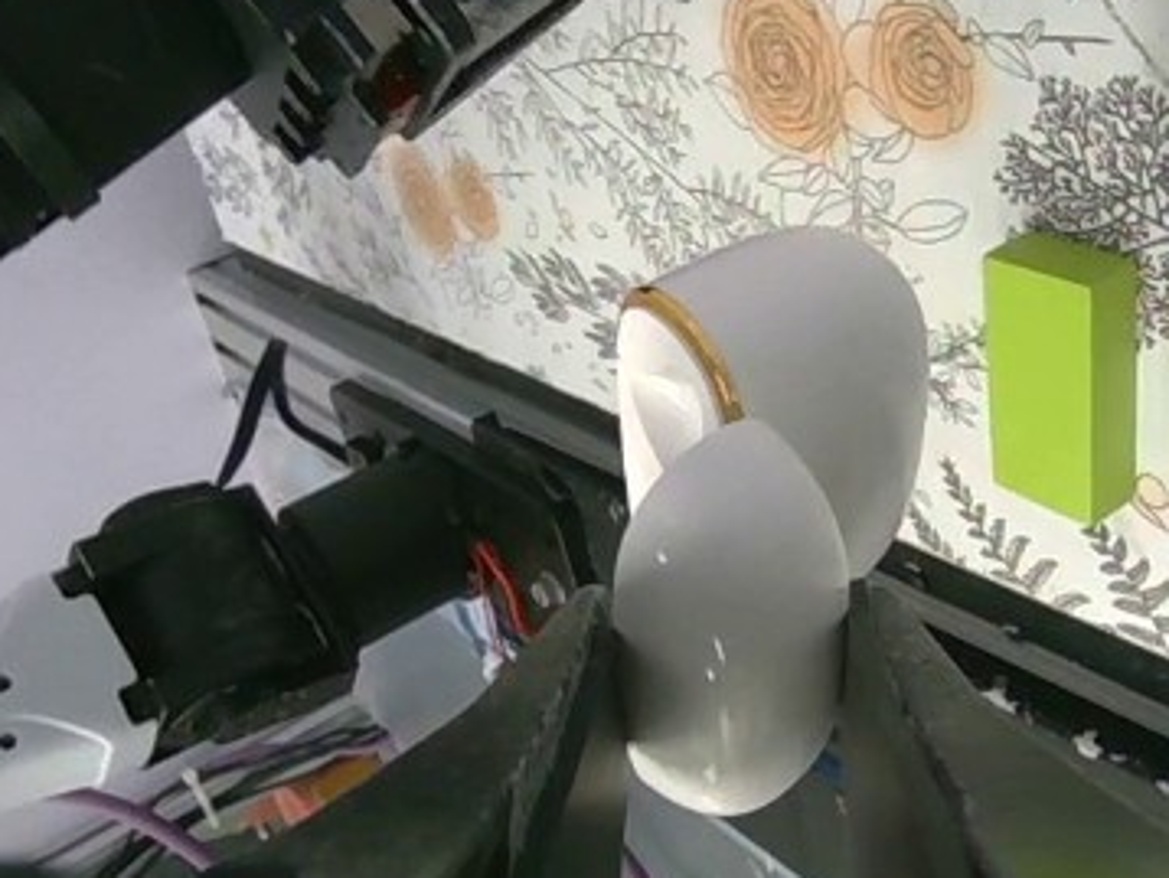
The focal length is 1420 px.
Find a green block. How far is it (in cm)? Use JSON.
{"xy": [1059, 285], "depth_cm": 24.4}
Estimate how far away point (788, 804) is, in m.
0.441
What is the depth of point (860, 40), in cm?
27.6
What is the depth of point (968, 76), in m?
0.258
